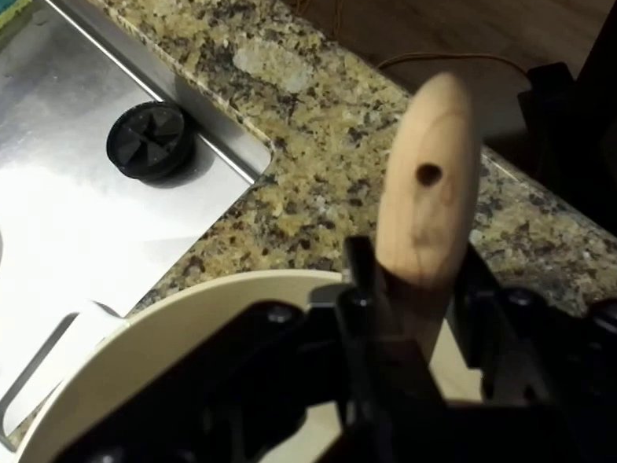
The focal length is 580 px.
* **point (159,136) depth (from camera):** 22.1 in
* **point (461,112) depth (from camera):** 5.2 in
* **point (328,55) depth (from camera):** 15.8 in
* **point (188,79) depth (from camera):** 16.5 in
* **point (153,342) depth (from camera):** 10.4 in
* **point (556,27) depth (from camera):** 50.7 in
